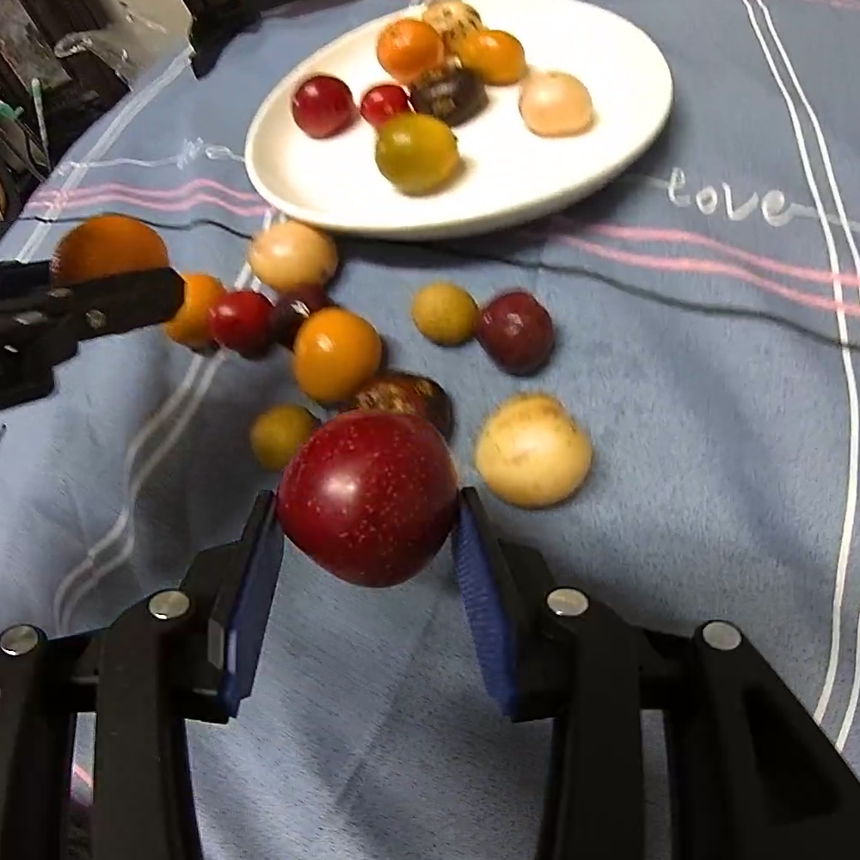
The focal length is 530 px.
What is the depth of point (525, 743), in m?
0.133
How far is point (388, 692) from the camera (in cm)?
15.6
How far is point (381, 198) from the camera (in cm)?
27.4
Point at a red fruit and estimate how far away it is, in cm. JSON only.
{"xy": [368, 496], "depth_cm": 9.9}
